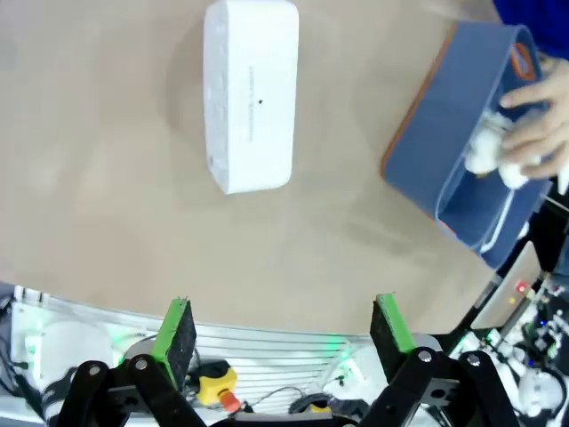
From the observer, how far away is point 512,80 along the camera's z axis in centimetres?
38.3

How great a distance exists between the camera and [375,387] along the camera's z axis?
82.1 cm

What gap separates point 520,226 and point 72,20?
74.8 cm

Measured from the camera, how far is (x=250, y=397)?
0.78m

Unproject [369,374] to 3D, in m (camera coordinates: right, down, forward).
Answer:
(0.250, 0.459, 0.849)

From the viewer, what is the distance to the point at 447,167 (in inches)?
11.50

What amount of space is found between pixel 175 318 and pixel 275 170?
0.13 m

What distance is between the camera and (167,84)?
0.731 feet

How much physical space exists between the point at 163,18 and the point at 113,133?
96 mm

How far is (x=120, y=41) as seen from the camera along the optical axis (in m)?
0.19

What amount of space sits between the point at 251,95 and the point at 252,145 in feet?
0.11

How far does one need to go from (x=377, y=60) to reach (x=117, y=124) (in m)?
0.26

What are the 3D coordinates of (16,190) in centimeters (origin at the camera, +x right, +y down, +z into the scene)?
(-21.6, -2.2, 19.6)

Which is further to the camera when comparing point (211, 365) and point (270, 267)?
point (211, 365)

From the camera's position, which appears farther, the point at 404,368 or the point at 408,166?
the point at 408,166

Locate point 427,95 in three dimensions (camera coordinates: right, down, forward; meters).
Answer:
(0.170, -0.145, 0.339)

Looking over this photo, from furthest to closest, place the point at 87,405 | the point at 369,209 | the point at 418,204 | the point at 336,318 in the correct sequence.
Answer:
the point at 336,318, the point at 369,209, the point at 418,204, the point at 87,405

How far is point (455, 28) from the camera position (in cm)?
32.6

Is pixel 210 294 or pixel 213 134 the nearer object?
pixel 213 134

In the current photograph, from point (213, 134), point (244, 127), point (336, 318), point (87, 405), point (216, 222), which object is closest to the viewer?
point (87, 405)

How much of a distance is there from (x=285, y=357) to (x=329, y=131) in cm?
62.2

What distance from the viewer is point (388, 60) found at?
1.005ft

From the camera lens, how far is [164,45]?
20.7 centimetres
